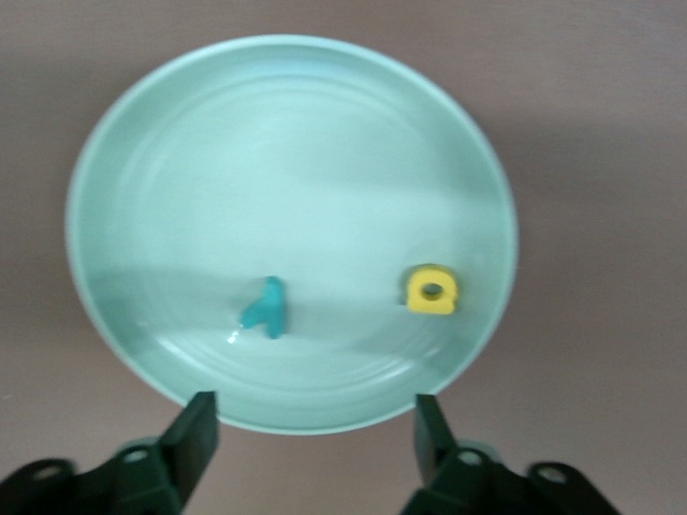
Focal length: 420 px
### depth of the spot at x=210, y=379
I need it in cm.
22.8 cm

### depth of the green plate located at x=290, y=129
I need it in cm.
18.0 cm

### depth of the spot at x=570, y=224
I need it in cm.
20.8 cm

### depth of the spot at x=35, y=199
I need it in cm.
19.7 cm

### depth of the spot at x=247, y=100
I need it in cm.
17.1 cm

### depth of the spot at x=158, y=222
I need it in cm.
19.3 cm

